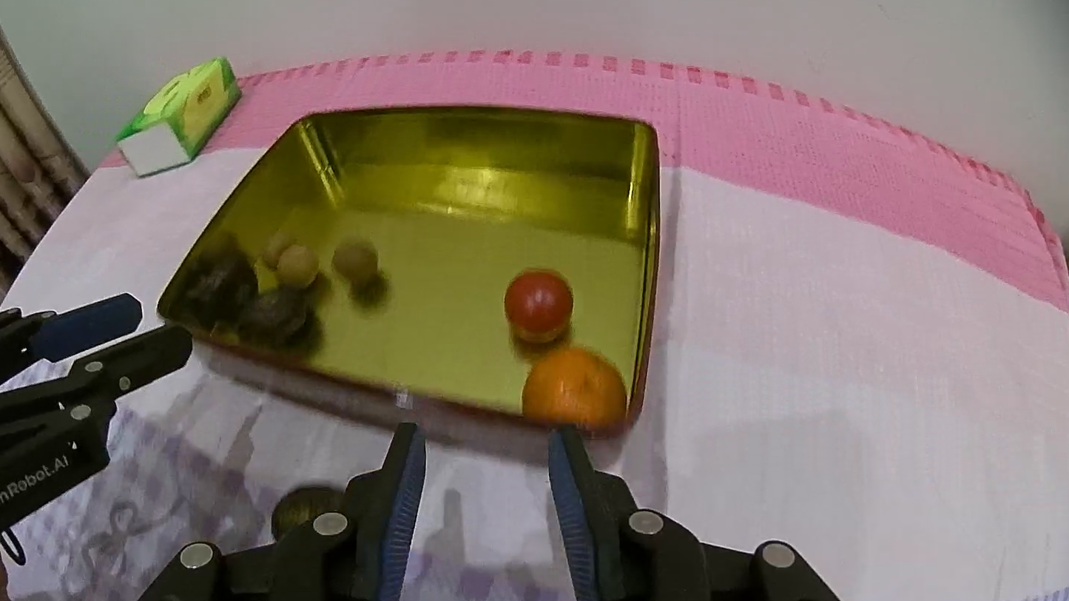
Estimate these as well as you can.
Q: Reading the scene right to left like a line of text, which comes first, the smaller orange at 572,383 or the dark wrinkled fruit at 272,320?
A: The smaller orange.
Q: To drag a cursor across this photo from the dark wrinkled fruit at 272,320 to the smaller orange at 572,383, which way would you move the mouse, right or left?
A: Right.
